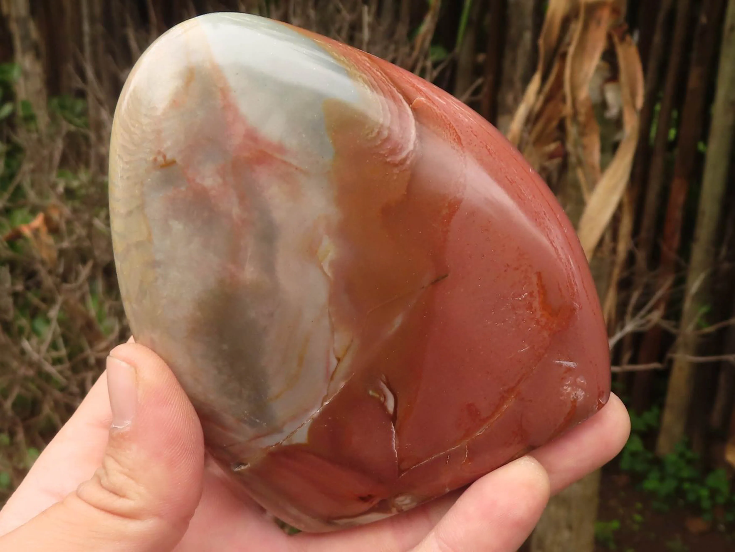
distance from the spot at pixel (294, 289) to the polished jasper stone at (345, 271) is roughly 1.2 centimetres
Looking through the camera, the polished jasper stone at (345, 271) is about 20.6 centimetres away.
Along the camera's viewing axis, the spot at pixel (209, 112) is 20.0 centimetres out.
